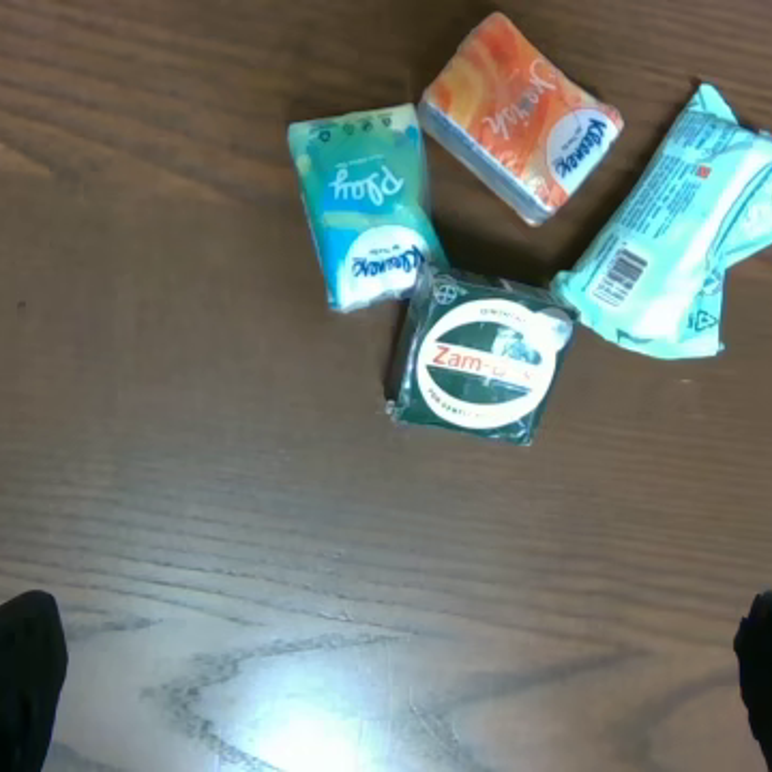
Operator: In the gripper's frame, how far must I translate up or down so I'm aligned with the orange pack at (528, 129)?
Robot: up 4.2 cm
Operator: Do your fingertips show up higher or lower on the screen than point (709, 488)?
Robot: lower
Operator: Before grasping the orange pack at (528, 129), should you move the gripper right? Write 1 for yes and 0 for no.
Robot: 1
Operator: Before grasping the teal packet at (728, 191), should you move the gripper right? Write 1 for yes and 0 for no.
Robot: 1
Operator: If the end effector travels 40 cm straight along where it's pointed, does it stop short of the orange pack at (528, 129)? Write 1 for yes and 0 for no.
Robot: 0
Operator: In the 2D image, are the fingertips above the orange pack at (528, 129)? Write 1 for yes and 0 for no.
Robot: 0
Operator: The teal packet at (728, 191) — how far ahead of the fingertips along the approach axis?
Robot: 22.5 cm
